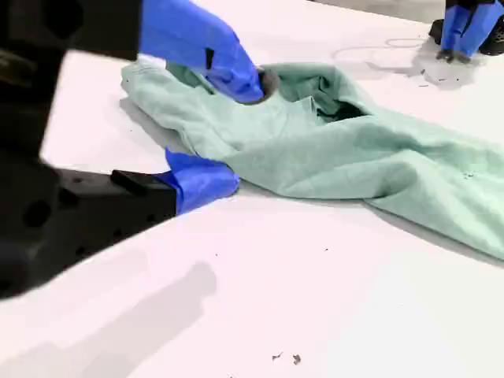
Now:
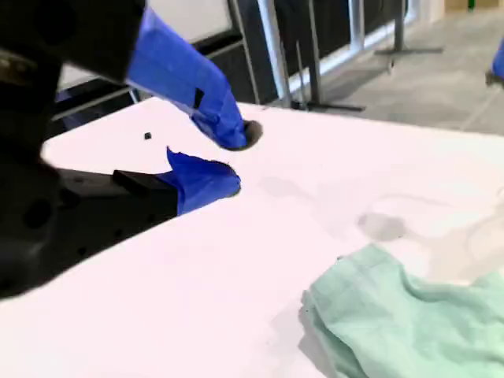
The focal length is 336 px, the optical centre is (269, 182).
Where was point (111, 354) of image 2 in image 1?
out of view
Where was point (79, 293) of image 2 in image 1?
out of view
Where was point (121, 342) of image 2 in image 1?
out of view
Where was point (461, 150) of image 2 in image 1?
[336, 63]
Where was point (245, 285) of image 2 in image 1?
[68, 132]
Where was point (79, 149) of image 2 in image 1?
out of view
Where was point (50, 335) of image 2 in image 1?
out of view
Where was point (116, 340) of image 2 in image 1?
out of view
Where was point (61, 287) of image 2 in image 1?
out of view
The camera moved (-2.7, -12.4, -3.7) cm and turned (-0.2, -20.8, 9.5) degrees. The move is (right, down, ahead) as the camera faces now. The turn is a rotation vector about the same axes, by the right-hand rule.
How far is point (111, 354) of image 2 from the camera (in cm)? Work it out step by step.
Same point in image 1: out of view, so can't triangulate
Depth ≈ 28.9 cm
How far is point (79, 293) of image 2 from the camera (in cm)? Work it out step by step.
Same point in image 1: out of view, so can't triangulate
Depth ≈ 35.9 cm
